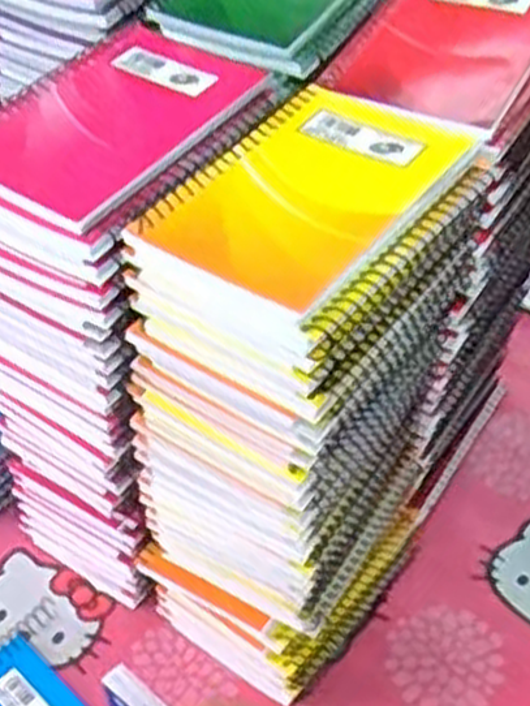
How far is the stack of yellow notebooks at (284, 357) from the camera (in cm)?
50.6
